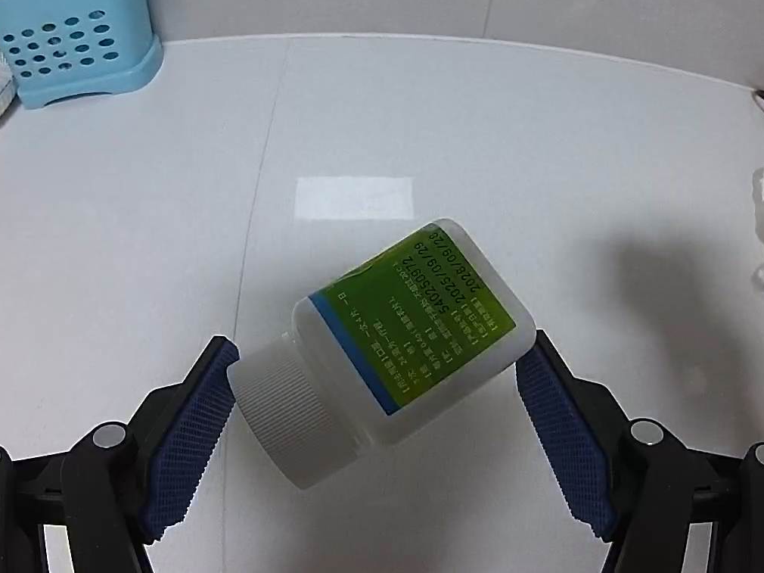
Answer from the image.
true width of the white plastic bottle near x=411, y=331:
0.038 m
the white plastic bottle near x=411, y=331 → the blue cutlery holder near x=75, y=33 length:
0.392 m
the white plastic bottle near x=411, y=331 vs the blue cutlery holder nearer:
the white plastic bottle
